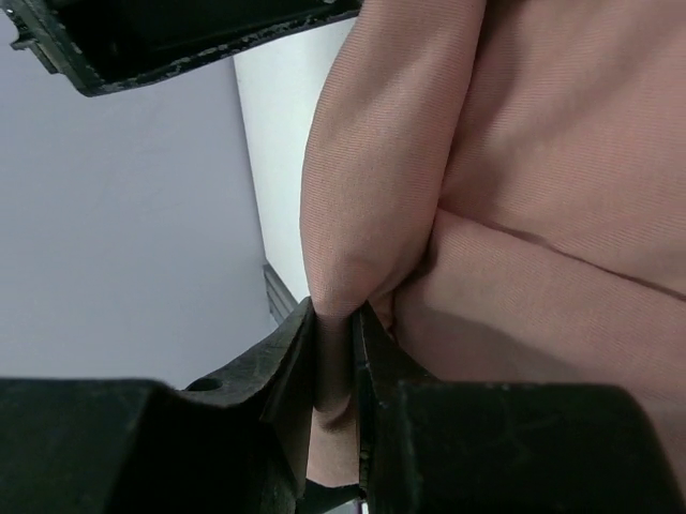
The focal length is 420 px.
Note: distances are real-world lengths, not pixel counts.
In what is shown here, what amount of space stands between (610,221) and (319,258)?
72 millimetres

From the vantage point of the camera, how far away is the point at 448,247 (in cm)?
12.7

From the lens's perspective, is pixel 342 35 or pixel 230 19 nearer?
pixel 230 19

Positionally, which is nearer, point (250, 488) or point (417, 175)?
point (250, 488)

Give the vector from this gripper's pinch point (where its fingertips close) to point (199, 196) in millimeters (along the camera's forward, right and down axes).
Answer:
(367, -181, -90)

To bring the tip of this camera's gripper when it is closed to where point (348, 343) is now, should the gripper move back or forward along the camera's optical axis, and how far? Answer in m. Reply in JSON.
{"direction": "back", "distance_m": 0.023}

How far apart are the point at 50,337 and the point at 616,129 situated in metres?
0.594

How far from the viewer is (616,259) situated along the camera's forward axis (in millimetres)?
94

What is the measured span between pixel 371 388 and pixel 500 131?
79 millimetres

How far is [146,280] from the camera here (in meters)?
0.522

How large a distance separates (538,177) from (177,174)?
0.470 metres

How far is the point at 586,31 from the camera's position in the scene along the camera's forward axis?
92 millimetres

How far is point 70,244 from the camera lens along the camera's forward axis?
1.545 ft

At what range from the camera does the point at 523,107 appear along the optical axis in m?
0.107

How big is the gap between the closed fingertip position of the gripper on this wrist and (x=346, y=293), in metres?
0.030

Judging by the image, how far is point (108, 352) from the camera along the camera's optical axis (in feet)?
1.741

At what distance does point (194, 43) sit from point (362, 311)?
0.088 m

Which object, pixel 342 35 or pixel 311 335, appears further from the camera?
pixel 342 35

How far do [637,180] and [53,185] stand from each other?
1.719ft

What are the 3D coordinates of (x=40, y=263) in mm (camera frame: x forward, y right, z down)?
(465, -348, 10)

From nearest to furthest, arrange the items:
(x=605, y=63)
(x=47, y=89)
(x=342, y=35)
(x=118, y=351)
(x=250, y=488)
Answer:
(x=250, y=488) < (x=605, y=63) < (x=342, y=35) < (x=47, y=89) < (x=118, y=351)

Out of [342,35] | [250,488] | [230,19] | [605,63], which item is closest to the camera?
[250,488]

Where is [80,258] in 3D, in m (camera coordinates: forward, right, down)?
(0.481, -0.312, 0.004)

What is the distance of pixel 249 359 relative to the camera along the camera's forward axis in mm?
90

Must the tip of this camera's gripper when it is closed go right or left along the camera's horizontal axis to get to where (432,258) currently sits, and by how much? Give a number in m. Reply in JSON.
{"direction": "right", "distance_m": 0.031}

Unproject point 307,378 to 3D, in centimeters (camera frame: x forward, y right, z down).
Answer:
(10.4, -1.1, 3.1)

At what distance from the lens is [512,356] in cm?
11.6
